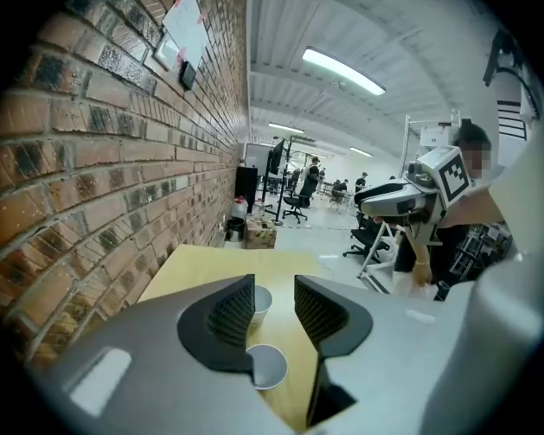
Measured from the camera, the farther of pixel column 279, row 278 and pixel column 365, row 211 is pixel column 279, row 278.
The depth at pixel column 335, row 153 is 419.8 centimetres.
The distance between the camera and pixel column 335, row 256 comes out to 188.8 centimetres.
Pixel column 253, row 332 lies at roughly 25.7 centimetres from the camera.
The z-distance from the camera to pixel column 282, row 270 is 48.1 centimetres.
The distance of pixel column 365, row 211 from pixel column 253, row 332 is about 35.6 centimetres.
